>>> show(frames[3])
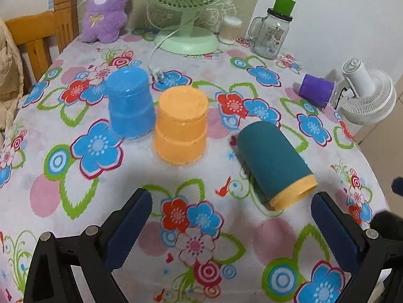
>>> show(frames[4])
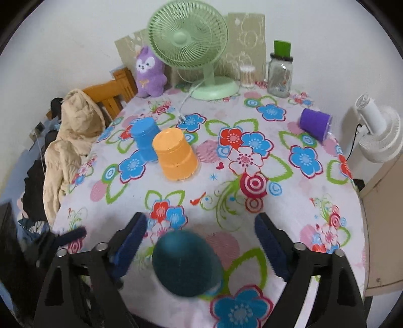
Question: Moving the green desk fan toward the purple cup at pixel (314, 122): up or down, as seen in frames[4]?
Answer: Down

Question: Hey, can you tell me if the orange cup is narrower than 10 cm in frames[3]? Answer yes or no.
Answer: Yes

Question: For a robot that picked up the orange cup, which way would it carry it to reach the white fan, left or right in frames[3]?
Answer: Right

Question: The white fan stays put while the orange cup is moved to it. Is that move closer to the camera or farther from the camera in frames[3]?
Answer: Farther

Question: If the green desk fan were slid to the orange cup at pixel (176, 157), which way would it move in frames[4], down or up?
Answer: Down

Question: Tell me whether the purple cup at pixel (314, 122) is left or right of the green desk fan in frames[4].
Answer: Right

